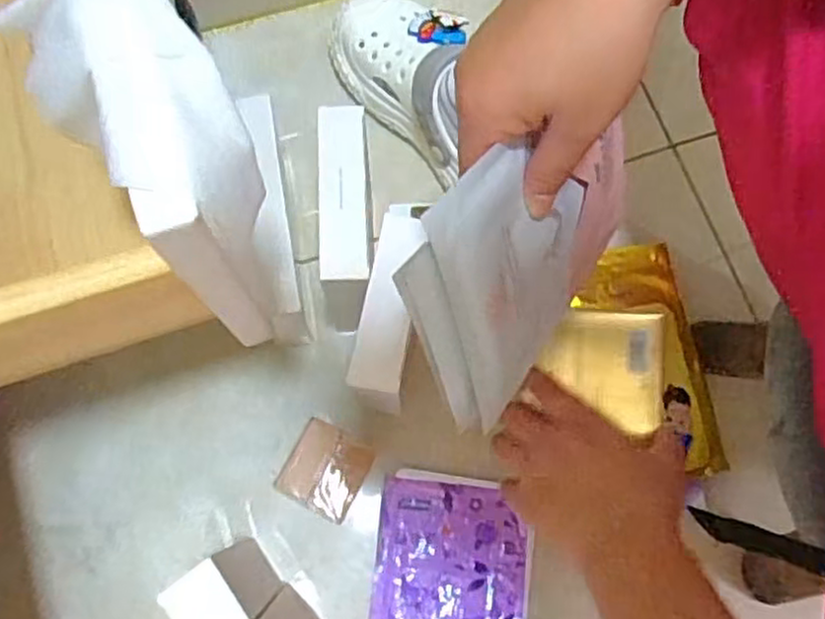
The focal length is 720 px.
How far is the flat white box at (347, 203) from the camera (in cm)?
48.5
